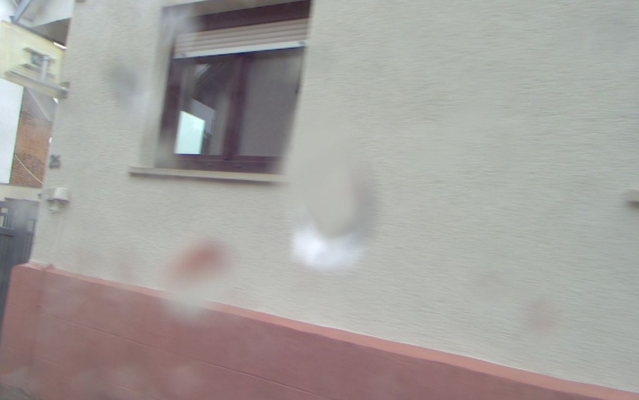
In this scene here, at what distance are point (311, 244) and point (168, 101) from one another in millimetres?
2002

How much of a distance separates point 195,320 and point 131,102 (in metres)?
1.98

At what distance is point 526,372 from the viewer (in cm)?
296

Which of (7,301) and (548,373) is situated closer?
(548,373)

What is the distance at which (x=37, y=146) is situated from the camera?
1940 centimetres

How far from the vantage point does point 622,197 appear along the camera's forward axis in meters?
2.95

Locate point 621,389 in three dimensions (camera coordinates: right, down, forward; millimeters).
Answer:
(1453, 883, 2770)

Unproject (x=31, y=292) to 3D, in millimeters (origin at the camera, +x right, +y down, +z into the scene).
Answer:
(-2585, 786, 4855)

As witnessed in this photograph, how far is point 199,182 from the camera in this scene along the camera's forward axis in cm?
425

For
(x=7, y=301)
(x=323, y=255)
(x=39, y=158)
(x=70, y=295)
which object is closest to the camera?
(x=323, y=255)

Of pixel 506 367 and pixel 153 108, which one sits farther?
pixel 153 108

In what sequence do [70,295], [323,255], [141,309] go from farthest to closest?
1. [70,295]
2. [141,309]
3. [323,255]

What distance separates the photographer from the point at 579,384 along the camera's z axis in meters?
2.83

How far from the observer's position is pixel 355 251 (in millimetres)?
3591

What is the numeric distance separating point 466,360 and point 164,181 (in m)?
2.63

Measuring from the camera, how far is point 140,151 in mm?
4648

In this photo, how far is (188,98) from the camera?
5.07 metres

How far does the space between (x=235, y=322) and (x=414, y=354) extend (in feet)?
3.99

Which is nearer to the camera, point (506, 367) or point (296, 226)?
point (506, 367)

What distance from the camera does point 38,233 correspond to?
10592mm

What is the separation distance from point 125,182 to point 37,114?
1705cm

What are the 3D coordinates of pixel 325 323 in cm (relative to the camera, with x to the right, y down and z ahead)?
(3, 75, 356)

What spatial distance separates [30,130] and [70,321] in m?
17.0
